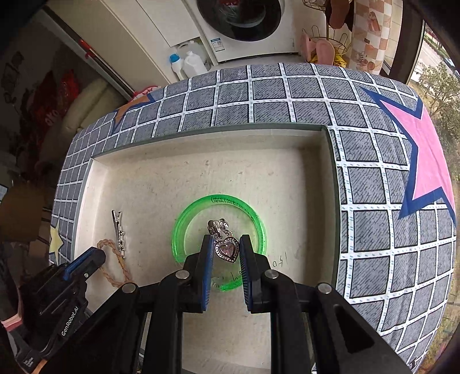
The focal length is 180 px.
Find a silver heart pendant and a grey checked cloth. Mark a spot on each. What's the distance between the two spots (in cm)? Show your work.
Silver heart pendant: at (228, 249), depth: about 12.5 cm
Grey checked cloth: at (374, 187), depth: about 11.3 cm
Difference in the image plane: about 13.6 cm
Depth difference = 12.5 - 11.3 = 1.2 cm
Total distance = sqrt(difference in the image plane^2 + depth difference^2) = sqrt(13.6^2 + 1.2^2) = 13.7 cm
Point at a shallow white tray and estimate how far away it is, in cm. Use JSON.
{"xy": [172, 178], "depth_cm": 17.3}
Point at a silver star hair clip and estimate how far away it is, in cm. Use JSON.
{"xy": [117, 224], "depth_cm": 17.2}
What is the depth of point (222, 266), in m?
0.131
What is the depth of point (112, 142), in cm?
24.2
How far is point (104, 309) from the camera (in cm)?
4.6
